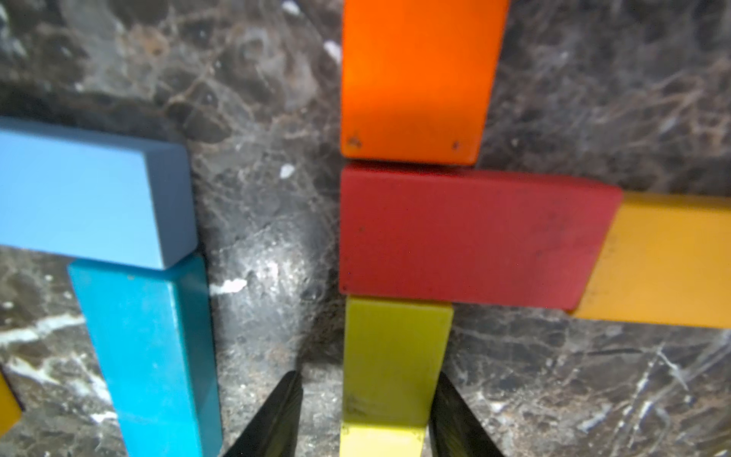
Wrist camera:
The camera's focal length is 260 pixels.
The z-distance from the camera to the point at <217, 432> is 10.6 centimetres.
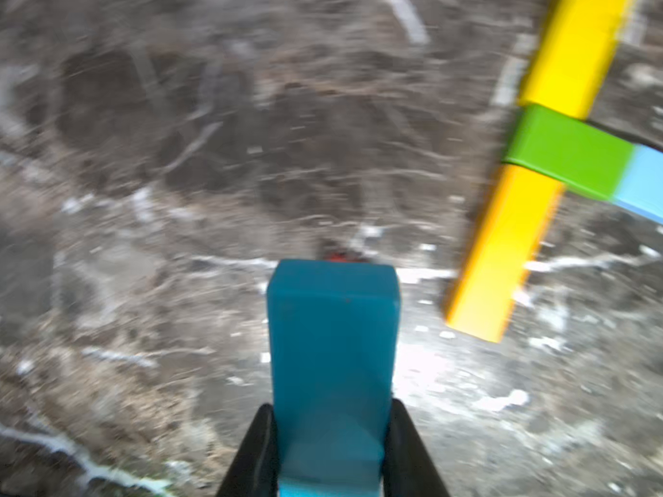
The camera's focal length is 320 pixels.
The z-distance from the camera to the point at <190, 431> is 21.6 centimetres.
